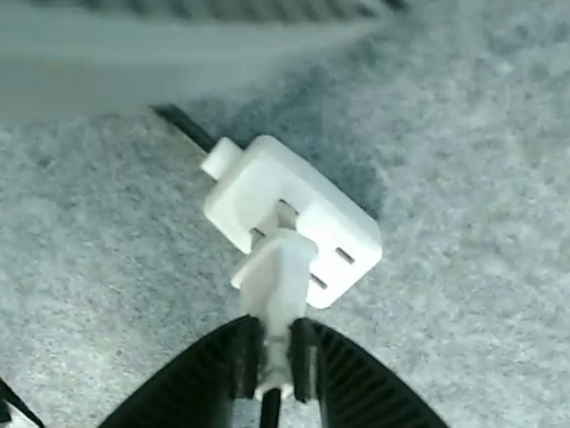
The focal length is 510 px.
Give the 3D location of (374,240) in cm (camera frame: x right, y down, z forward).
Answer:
(2.7, 0.8, 15.3)

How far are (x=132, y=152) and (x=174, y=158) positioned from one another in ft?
0.042

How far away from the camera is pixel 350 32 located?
0.440 feet

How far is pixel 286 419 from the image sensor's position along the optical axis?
0.211m

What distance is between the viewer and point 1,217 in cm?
17.6

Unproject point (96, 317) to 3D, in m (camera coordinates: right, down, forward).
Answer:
(-0.070, 0.039, 0.195)

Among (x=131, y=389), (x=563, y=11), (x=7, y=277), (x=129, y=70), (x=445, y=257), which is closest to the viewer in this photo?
(x=563, y=11)

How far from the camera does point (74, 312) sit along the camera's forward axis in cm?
19.4

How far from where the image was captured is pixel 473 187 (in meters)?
0.152

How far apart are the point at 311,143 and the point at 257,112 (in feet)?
0.059

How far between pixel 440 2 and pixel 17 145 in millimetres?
128

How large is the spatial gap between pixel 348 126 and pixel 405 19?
32 mm

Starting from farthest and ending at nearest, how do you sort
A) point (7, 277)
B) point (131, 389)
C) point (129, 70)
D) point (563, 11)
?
point (131, 389) > point (7, 277) > point (129, 70) > point (563, 11)

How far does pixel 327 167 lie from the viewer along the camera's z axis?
0.507ft

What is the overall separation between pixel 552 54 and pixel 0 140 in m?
0.159

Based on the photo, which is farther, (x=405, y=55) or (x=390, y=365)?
(x=390, y=365)

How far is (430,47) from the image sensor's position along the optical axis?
0.438 feet

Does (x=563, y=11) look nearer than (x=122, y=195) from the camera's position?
Yes

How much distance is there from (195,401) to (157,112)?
8.8cm

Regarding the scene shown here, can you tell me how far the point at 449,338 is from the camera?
0.183m

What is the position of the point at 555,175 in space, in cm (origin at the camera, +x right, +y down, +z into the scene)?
(7.9, -1.1, 14.6)

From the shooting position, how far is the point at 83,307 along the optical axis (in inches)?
7.59

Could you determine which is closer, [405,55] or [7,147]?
[405,55]
